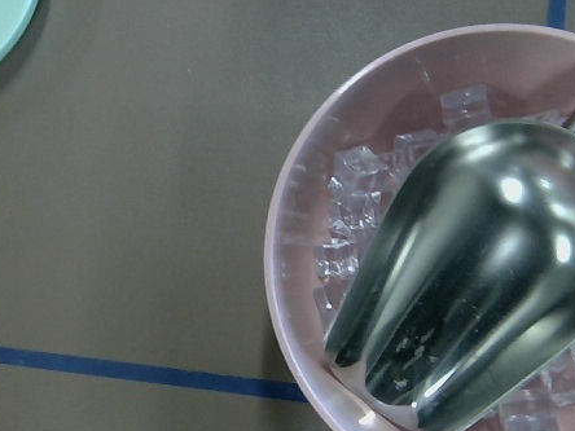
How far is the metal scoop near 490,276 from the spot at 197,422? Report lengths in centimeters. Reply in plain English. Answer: A string stretched from the metal scoop near 490,276 to the spot at 197,422 would measure 18.5cm.
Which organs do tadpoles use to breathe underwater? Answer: Their gills
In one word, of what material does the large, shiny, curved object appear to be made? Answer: Metal
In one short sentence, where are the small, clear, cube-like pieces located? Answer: The clear pieces are in the pink bowl.
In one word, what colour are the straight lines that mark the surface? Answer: Blue
